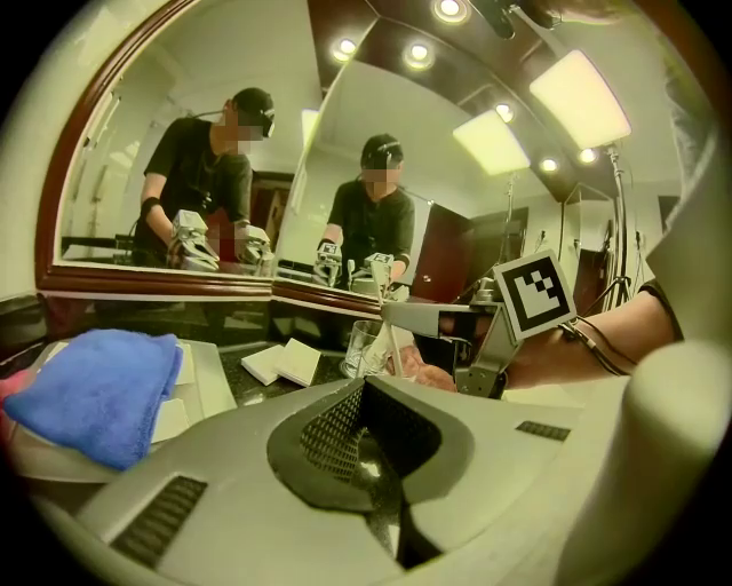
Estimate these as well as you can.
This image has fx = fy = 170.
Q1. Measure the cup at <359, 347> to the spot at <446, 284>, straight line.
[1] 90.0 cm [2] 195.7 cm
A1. 2

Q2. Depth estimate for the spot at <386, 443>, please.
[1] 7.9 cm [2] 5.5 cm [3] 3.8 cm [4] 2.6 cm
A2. 1

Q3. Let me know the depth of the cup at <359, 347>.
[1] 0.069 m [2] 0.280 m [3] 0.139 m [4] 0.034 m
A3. 2

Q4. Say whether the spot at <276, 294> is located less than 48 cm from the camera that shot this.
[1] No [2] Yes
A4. 2

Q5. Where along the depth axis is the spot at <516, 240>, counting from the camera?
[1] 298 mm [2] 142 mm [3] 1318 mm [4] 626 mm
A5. 3

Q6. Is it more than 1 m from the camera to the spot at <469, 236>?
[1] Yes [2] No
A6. 1

